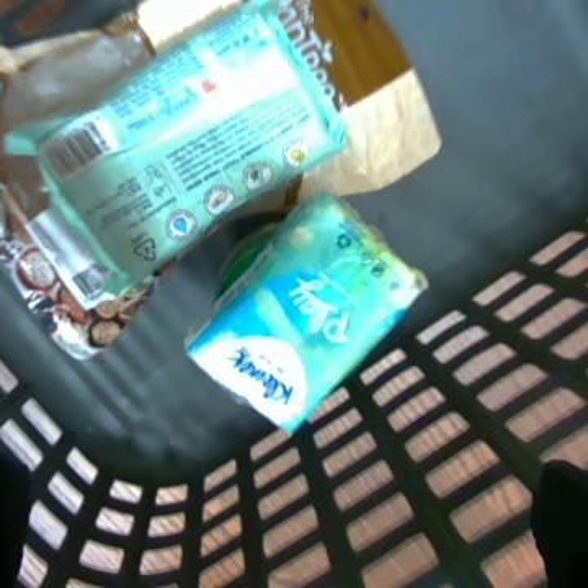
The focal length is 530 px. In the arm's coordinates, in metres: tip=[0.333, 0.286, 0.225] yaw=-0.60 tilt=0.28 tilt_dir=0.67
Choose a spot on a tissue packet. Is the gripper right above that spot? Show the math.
Tissue packet: pixel (327, 291)
Where the gripper would land: (251, 344)
Error right in the image ≈ 0.026 m
Error up in the image ≈ 0.019 m
Image right, in the arm's axes = (cos(yaw), sin(yaw)) = (cos(-0.60), sin(-0.60)) = (0.825, -0.565)
Image up, in the arm's axes = (-sin(yaw), cos(yaw)) = (0.565, 0.825)
Move = error right × image right + error up × image up = 0.026 × (0.825, -0.565) + 0.019 × (0.565, 0.825) = (0.032, 0.001) m
New position = tip + move = (0.333, 0.286) + (0.032, 0.001) = (0.365, 0.287) m
Length of the move = √(0.032² + 0.001²) = 0.032 m
Lined up (within 0.02 m)? 0.032 ≥ 0.02, so no
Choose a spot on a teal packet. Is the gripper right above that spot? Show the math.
Teal packet: pixel (218, 123)
Where the gripper would land: (251, 344)
Error right in the image ≈ -0.012 m
Error up in the image ≈ 0.079 m
Image right, in the arm's axes = (cos(yaw), sin(yaw)) = (cos(-0.60), sin(-0.60)) = (0.825, -0.565)
Image up, in the arm's axes = (-sin(yaw), cos(yaw)) = (0.565, 0.825)
Move = error right × image right + error up × image up = -0.012 × (0.825, -0.565) + 0.079 × (0.565, 0.825) = (0.035, 0.072) m
New position = tip + move = (0.333, 0.286) + (0.035, 0.072) = (0.368, 0.358) m
Length of the move = √(0.035² + 0.072²) = 0.080 m
Lined up (within 0.02 m)? 0.080 ≥ 0.02, so no
